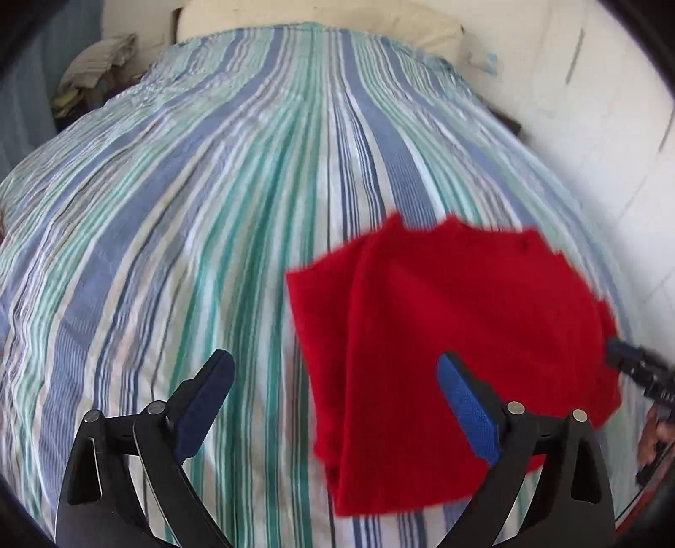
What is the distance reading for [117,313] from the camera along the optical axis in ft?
0.509

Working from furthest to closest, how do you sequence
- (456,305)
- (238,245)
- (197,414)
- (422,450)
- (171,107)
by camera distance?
(171,107) → (238,245) → (456,305) → (422,450) → (197,414)

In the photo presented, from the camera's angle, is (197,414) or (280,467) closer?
(197,414)

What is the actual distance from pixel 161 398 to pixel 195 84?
916mm

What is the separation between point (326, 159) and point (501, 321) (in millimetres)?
270

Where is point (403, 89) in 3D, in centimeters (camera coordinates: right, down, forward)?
(24.6, -66.0, 70.0)

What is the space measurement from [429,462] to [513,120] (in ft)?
5.489

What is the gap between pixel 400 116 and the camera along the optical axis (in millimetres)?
499

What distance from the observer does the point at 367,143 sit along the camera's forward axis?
1.146 feet

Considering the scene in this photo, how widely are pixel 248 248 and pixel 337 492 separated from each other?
0.191m

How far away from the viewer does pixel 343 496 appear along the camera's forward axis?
0.103 m

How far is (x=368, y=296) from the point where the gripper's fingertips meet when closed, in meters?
0.049

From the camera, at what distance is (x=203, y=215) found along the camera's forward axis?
22.7cm

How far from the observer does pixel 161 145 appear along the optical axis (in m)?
0.313

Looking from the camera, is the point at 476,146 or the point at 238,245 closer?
the point at 238,245

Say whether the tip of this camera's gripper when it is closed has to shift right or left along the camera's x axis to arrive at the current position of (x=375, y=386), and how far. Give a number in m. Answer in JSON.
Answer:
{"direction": "right", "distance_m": 0.025}

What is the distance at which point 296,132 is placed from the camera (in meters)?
0.356

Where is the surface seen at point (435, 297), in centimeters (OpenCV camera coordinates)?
(7.6, 1.3, 18.2)

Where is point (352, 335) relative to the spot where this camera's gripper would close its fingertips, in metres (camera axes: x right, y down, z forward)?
(0.012, -0.002, 0.019)

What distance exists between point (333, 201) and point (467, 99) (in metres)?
1.064

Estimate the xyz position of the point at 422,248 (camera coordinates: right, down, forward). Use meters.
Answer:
(0.077, -0.027, 0.215)

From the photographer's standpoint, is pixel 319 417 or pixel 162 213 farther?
pixel 162 213

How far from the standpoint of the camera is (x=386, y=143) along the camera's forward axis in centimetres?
36.0

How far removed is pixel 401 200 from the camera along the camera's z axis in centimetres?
27.2

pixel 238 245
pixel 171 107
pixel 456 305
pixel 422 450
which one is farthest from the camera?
pixel 171 107

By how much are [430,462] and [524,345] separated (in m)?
0.129

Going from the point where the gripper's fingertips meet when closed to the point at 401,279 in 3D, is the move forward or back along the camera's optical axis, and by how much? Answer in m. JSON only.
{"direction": "forward", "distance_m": 0.052}
